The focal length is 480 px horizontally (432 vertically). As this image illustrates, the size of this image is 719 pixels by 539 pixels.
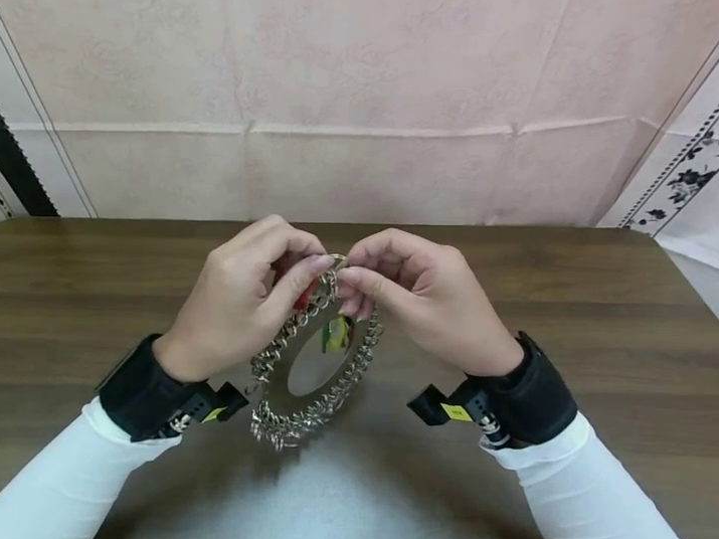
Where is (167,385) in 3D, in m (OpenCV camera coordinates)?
(-0.122, 0.082, 0.290)

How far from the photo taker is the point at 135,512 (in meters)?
0.41

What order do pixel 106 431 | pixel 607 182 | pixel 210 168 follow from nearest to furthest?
pixel 106 431 < pixel 210 168 < pixel 607 182

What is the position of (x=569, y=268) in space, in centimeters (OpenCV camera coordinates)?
(29.0, -0.1, 70.4)

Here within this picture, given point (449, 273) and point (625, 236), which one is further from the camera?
point (625, 236)

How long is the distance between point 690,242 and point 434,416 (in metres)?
0.61

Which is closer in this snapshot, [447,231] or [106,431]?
[106,431]

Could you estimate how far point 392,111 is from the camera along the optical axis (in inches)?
23.10

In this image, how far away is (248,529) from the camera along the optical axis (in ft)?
1.34

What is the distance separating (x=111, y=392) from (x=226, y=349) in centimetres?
8.2

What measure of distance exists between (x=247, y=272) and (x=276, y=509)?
10.87 inches

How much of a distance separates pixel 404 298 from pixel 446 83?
36.1cm

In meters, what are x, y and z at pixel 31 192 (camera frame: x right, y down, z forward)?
(-0.479, -0.125, 0.651)

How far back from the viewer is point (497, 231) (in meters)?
0.77

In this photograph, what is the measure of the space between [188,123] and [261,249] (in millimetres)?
381

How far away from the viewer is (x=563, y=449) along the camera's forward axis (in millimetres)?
322

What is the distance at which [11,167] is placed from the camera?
2.008ft

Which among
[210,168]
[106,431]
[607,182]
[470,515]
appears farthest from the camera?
[607,182]

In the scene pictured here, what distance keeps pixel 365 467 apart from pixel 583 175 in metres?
0.56

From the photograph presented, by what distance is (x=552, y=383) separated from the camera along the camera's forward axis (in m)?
0.32

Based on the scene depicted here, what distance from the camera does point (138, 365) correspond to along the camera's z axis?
29.4 cm

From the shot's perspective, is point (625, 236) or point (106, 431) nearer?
point (106, 431)

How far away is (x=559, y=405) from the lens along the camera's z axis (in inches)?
12.47
